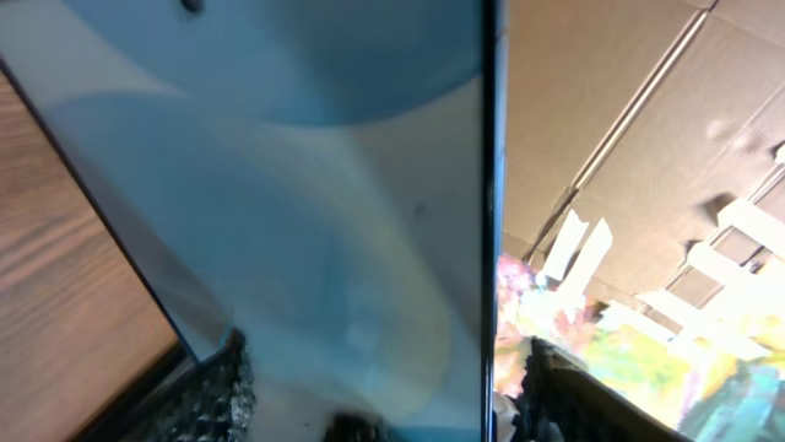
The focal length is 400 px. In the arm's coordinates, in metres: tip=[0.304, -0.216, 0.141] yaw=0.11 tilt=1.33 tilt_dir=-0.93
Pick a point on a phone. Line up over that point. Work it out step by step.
Phone: pixel (274, 129)
Going straight down, the gripper lands at: (389, 362)
Offset right in the picture ≈ 0.029 m (as if seen from straight overhead; perspective puts the point's pixel left of the landing spot)
Offset up in the picture ≈ 0.049 m
Picture right, in the arm's axes = (cos(yaw), sin(yaw)) = (cos(0.11), sin(0.11)) = (0.994, 0.110)
Picture up, in the arm's axes = (-sin(yaw), cos(yaw)) = (-0.110, 0.994)
Move = offset right × picture right + offset up × picture up = 0.029 × (0.994, 0.110) + 0.049 × (-0.110, 0.994) = (0.023, 0.052) m
Target = tip + move = (0.304, -0.216) + (0.023, 0.052) = (0.327, -0.164) m
Length of the move = √(0.023² + 0.052²) = 0.057 m
Lined up to begin with (within 0.02 m)? 0.057 ≥ 0.02, so no
